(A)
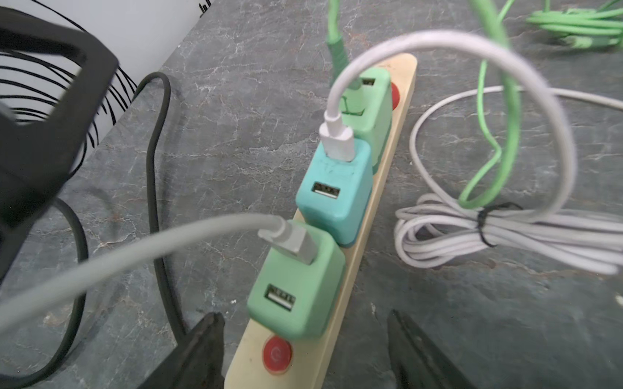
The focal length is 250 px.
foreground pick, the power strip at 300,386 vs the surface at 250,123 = The power strip at 300,386
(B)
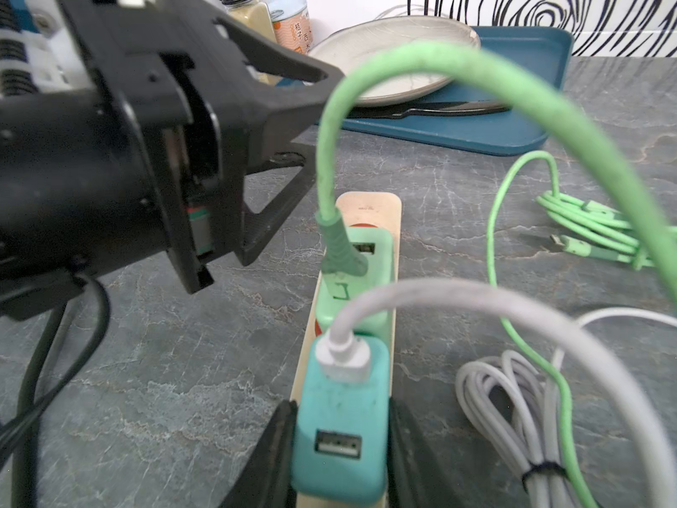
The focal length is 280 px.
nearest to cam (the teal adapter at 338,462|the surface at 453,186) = The teal adapter at 338,462
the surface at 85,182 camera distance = 8 centimetres
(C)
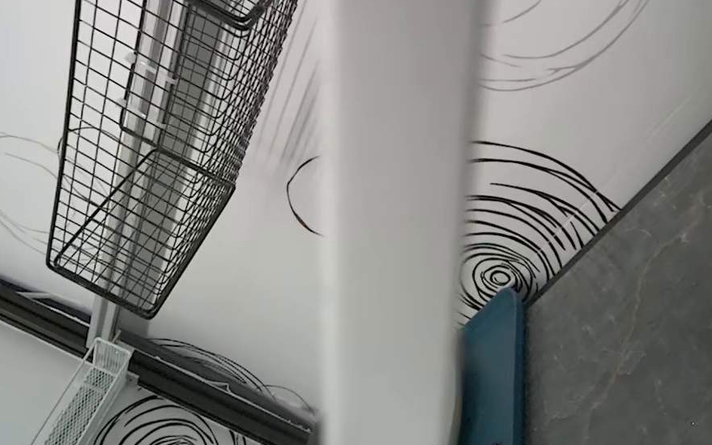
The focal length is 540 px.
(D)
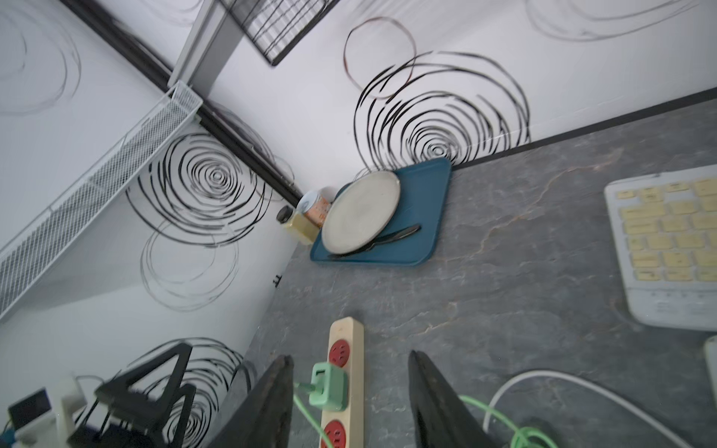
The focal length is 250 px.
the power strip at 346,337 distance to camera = 36 centimetres
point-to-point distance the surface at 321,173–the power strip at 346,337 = 43 centimetres
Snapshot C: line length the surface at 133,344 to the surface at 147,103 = 47 centimetres
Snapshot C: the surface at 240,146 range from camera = 53 centimetres
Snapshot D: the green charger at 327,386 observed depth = 28 centimetres
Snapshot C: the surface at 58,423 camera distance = 73 centimetres
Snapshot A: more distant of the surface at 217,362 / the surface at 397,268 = The surface at 397,268
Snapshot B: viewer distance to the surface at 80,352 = 20 centimetres
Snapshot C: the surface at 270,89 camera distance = 52 centimetres
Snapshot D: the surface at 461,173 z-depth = 44 centimetres
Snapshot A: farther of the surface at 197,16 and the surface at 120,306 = The surface at 197,16
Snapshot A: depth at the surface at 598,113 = 17 centimetres
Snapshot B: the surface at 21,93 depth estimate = 11 centimetres
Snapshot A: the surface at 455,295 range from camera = 15 centimetres
